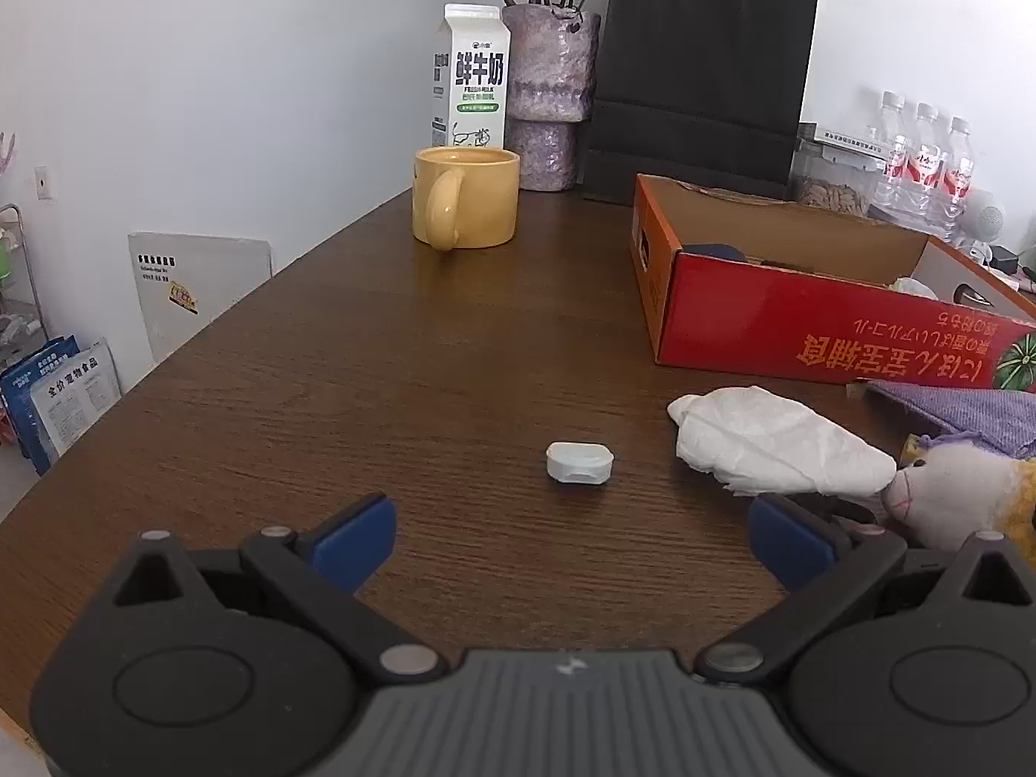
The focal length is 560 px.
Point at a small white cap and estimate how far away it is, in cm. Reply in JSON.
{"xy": [582, 463], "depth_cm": 22.4}
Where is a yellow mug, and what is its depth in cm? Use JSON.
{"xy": [463, 188], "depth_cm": 43.5}
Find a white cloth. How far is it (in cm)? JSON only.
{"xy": [755, 440], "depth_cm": 23.2}
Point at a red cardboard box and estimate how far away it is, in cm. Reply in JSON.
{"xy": [809, 309], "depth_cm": 29.9}
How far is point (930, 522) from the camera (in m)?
0.185
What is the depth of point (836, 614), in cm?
6.6
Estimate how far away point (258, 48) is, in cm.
70.6
